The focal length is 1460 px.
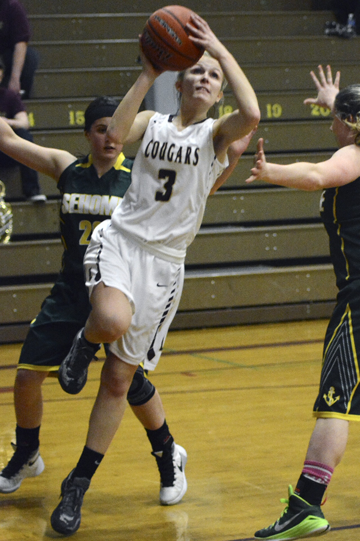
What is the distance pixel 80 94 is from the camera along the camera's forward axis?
14.7 meters

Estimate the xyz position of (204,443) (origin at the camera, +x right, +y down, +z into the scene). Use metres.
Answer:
(0.12, 0.83, 6.95)

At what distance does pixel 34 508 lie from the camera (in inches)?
219

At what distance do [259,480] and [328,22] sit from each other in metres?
11.4

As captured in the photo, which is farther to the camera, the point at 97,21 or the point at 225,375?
the point at 97,21

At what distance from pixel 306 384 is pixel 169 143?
13.7ft

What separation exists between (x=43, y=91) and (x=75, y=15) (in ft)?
5.39

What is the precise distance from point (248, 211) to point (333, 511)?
28.0ft

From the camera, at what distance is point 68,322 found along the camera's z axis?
5883 mm

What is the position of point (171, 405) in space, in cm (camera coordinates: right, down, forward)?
(-5, 76, 827)

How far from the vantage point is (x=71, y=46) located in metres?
15.3

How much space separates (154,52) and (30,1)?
1172 cm

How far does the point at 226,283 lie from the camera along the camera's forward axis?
41.7ft

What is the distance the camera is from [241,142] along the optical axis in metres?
5.39

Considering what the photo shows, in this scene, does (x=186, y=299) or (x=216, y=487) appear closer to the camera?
(x=216, y=487)

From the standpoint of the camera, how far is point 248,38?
16.0 meters

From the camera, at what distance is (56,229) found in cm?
1273

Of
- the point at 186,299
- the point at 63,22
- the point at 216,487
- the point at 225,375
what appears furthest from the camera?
the point at 63,22

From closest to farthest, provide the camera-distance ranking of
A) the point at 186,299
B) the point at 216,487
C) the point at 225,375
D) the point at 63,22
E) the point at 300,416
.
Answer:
the point at 216,487 → the point at 300,416 → the point at 225,375 → the point at 186,299 → the point at 63,22

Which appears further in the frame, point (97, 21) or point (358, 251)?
point (97, 21)

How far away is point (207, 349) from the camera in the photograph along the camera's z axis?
11.0m

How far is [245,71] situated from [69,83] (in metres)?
1.85

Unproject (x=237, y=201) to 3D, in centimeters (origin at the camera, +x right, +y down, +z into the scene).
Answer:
(54, -65, 1367)
